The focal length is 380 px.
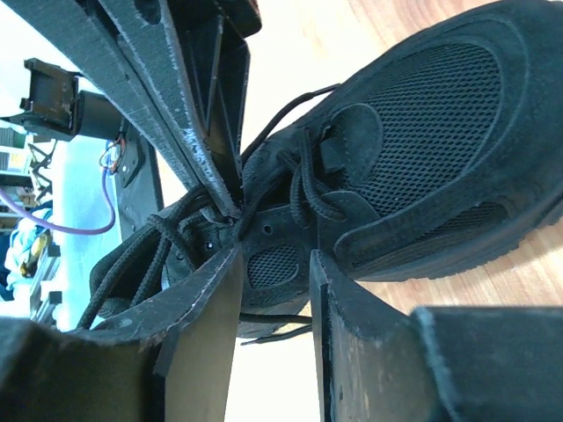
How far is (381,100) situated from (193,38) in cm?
7.8

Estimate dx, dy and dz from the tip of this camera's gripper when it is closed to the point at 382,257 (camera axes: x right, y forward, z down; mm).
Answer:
(41, -4, 1)

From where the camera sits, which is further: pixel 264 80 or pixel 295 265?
pixel 264 80

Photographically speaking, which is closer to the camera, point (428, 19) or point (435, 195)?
point (435, 195)

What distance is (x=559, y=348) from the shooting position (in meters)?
0.031

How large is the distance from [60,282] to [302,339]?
0.791 meters

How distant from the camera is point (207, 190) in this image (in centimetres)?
14.6

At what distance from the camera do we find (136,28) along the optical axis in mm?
114

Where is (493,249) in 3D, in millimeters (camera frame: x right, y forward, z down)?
(86, 151, 16)

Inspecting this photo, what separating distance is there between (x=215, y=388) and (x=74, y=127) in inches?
19.56

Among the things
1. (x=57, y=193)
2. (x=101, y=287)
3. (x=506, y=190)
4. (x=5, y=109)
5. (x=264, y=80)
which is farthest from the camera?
(x=57, y=193)

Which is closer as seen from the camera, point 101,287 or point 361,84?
point 361,84

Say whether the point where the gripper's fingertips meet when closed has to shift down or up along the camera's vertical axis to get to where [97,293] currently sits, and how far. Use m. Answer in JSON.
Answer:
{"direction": "down", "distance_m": 0.032}

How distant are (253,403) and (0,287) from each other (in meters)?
1.363

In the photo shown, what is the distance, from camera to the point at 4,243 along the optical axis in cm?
126.3

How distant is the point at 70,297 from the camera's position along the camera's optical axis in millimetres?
763

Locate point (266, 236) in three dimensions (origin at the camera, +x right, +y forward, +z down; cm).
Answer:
(-0.6, 15.6, 1.0)

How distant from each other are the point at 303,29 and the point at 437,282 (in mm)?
202

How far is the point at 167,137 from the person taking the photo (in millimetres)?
135

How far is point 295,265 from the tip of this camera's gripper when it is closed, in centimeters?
1.3

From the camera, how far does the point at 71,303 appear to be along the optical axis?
2.492 feet

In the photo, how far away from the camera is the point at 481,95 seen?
0.372 feet

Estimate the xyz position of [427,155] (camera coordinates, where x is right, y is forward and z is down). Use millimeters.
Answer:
(48, 122, -18)

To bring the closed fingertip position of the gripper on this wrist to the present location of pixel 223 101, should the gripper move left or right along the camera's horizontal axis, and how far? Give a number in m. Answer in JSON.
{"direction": "left", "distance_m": 0.022}

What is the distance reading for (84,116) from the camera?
0.498m

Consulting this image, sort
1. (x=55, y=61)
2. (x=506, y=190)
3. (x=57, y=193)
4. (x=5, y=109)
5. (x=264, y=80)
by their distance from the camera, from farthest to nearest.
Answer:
(x=57, y=193)
(x=55, y=61)
(x=5, y=109)
(x=264, y=80)
(x=506, y=190)

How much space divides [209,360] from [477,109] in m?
0.106
